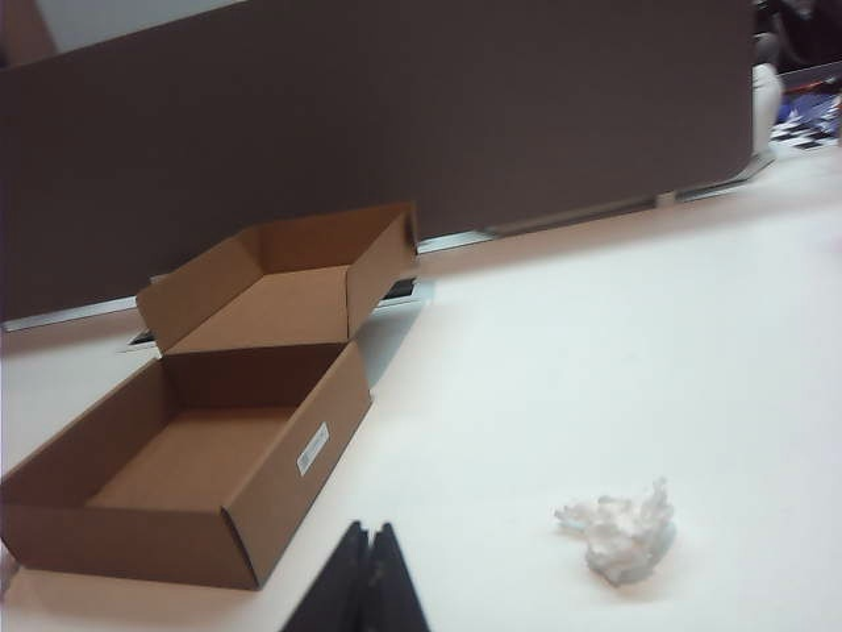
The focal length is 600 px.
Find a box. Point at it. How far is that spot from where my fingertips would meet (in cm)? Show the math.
Where the fingertips would meet: at (372, 547), depth ≈ 9.6 cm
Box: at (225, 461), depth ≈ 47.4 cm
Forward = object depth − fingertip depth = 47.4 − 9.6 = 37.8 cm
Right of the fingertips ≈ -15.1 cm
Down from the fingertips ≈ 7.9 cm
Straight-line distance = √(forward² + right² + down²) = √(37.8² + (-15.1)² + 7.9²) = 41.5 cm
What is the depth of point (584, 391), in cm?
45.2
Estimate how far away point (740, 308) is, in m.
0.505
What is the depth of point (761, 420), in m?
0.383
